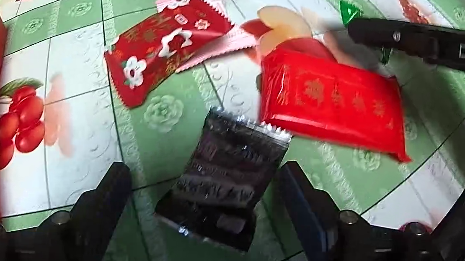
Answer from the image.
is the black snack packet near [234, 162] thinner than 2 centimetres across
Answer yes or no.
no
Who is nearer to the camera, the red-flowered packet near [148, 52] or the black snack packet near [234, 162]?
Looks like the black snack packet.
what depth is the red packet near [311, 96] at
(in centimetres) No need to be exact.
It's 13 centimetres away.
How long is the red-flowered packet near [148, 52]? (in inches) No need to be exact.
Around 3 inches, longest side.
